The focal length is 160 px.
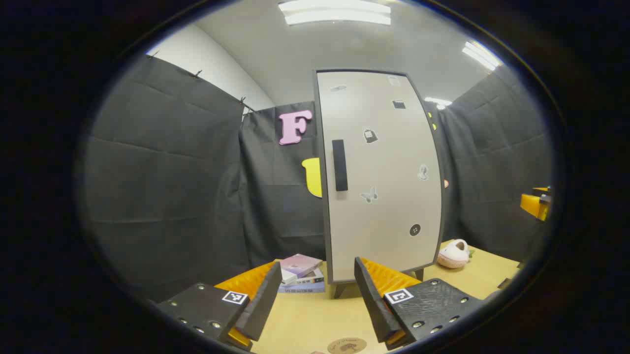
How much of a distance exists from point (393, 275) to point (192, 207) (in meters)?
0.94

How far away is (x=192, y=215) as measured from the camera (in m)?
0.65

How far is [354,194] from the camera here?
1.370 feet

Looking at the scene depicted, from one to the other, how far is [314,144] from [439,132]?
1.17 meters

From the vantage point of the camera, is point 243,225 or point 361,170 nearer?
point 361,170

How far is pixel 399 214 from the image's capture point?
0.39 metres

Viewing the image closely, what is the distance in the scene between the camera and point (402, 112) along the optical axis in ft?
1.40

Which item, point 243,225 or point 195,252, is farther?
point 243,225

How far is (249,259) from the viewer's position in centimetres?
94.8

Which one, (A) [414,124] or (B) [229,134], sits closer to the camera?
(A) [414,124]

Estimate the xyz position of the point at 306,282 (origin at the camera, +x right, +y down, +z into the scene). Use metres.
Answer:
(-0.032, 0.487, 0.511)

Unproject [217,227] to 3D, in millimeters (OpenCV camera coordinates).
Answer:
(-599, 347, 795)

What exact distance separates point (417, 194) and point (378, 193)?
126 millimetres

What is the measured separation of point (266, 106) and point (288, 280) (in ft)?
10.26

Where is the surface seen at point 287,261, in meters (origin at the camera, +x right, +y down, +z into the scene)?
(-0.131, 0.452, 0.646)

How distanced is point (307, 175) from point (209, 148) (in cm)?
72.5

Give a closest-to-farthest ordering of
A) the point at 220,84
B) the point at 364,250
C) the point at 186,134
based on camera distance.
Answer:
the point at 364,250 < the point at 186,134 < the point at 220,84

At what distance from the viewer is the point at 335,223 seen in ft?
1.36

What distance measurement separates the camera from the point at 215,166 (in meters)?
0.91

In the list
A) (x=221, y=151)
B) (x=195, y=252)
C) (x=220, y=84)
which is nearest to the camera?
(x=195, y=252)

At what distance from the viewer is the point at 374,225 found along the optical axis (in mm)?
402

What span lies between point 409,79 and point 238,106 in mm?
1414

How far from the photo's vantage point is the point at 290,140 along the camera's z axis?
1227 mm
